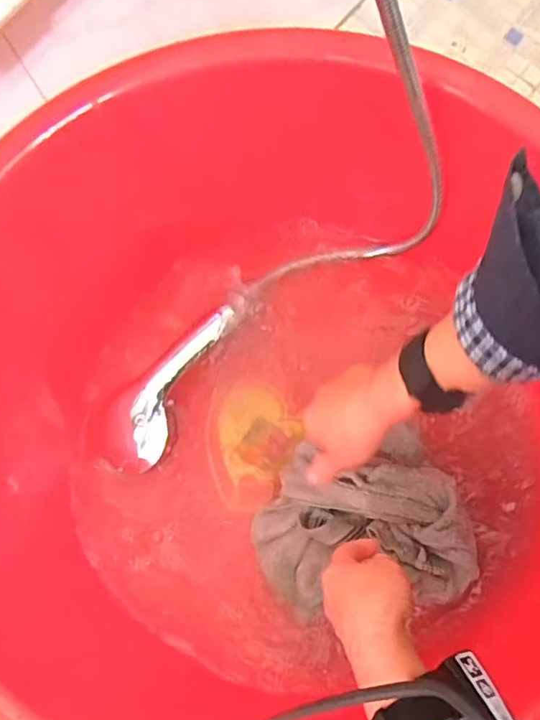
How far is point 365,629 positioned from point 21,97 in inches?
18.89

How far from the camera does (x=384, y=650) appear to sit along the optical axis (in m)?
0.297

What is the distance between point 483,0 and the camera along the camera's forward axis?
749 millimetres

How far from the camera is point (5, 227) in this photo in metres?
0.566

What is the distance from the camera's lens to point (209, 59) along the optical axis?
0.537 meters

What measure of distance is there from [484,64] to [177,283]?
457 millimetres

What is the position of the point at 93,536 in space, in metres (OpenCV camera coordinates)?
(-0.172, 0.186, 0.568)

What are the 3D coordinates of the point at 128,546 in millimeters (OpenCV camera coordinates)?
(-139, 196, 563)

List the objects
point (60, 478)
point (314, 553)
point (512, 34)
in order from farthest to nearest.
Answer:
1. point (512, 34)
2. point (60, 478)
3. point (314, 553)

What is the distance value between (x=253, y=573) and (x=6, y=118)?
0.432m

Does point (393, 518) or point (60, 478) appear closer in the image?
point (393, 518)

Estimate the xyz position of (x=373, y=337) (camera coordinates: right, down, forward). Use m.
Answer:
(0.111, -0.013, 0.591)

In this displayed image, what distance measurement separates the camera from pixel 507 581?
18.47 inches

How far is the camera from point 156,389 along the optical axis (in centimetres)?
64.2

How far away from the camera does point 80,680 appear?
16.44 inches

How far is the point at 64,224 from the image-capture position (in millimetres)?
608

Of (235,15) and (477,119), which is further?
(235,15)

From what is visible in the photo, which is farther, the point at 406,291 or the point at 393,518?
the point at 406,291

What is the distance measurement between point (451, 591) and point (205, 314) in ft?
1.275

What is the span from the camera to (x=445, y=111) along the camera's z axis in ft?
1.645

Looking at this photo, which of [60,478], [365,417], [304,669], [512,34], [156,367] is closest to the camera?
[365,417]

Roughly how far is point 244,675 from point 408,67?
51.7 centimetres

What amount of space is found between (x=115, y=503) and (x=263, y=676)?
229 mm
